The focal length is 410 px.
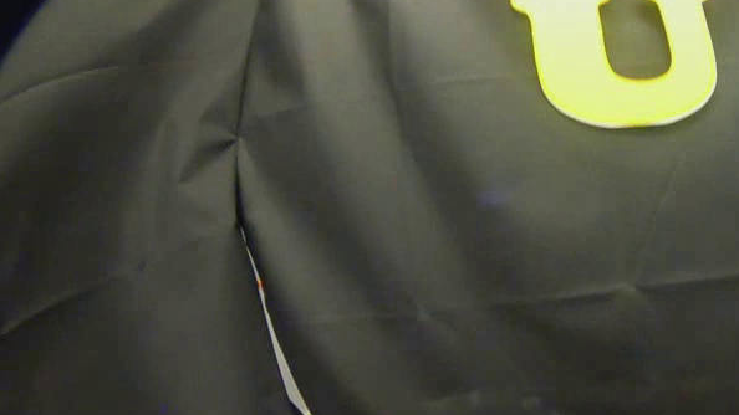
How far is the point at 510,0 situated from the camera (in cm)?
57.7

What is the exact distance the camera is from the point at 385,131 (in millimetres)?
638

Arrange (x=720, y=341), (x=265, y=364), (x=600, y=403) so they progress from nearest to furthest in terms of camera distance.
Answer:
(x=720, y=341)
(x=600, y=403)
(x=265, y=364)

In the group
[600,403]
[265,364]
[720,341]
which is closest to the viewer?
[720,341]

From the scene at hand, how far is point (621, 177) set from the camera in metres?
0.50

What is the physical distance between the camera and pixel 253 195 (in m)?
0.68

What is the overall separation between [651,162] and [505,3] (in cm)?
38.7

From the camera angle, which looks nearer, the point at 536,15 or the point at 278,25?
the point at 536,15

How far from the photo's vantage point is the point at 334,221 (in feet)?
2.15

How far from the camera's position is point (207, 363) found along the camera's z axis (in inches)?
22.45

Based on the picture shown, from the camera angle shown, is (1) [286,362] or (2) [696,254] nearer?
(2) [696,254]

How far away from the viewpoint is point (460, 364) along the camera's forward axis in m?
0.60

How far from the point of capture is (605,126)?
51.6cm

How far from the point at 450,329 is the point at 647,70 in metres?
0.57

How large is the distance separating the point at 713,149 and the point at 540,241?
31.5 cm

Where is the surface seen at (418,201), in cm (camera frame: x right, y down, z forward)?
(7.4, -0.9, 62.2)

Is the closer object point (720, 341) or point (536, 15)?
point (720, 341)

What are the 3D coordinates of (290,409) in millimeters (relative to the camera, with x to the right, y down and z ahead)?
(-173, 379, 634)

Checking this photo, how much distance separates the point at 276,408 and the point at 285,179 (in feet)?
1.40

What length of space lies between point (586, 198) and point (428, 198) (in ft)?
0.77

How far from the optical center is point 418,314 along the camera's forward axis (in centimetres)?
62.4

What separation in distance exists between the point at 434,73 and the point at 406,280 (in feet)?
1.22

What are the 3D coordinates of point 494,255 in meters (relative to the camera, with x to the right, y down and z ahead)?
(0.184, 0.081, 0.579)
